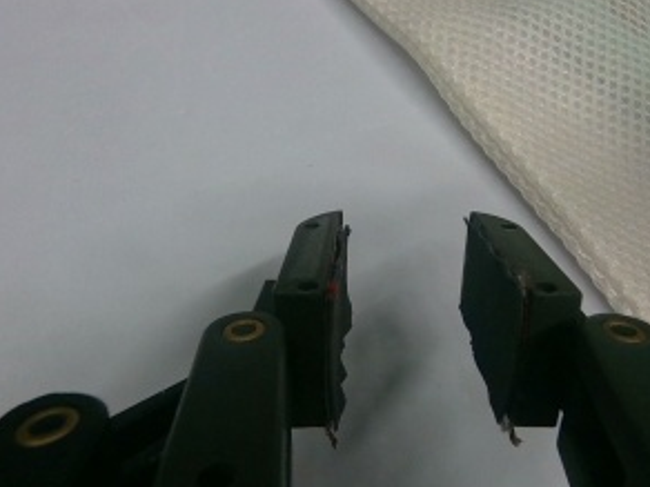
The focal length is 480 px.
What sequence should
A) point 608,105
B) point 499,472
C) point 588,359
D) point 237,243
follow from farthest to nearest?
point 608,105, point 237,243, point 499,472, point 588,359

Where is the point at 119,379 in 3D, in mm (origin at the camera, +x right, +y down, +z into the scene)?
(-48, 32, 117)

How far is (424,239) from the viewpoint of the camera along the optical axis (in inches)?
5.41

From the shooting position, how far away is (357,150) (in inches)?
5.98

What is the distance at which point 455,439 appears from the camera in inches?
4.40

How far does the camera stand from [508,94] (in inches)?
6.15

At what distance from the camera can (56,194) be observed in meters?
0.141

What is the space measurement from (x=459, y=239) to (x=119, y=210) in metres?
0.097

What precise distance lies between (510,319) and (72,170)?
128mm

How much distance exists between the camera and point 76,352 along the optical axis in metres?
0.120

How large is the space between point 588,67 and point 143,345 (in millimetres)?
168

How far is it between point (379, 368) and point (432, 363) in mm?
14

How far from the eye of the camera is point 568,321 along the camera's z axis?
0.072m

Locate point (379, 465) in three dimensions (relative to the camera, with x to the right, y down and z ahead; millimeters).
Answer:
(13, 50, 109)

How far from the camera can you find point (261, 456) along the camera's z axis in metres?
0.052

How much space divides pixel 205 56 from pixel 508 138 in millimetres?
106

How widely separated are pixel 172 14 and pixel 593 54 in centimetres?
15.3

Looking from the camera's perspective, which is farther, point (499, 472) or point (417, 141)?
point (417, 141)

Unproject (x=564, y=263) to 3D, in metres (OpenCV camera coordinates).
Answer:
(0.069, 0.006, 0.133)

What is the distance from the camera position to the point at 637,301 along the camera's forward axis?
12.5 cm

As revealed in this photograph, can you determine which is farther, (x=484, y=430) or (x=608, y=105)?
(x=608, y=105)

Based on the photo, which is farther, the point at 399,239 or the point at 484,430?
the point at 399,239

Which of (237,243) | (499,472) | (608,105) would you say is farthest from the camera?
(608,105)
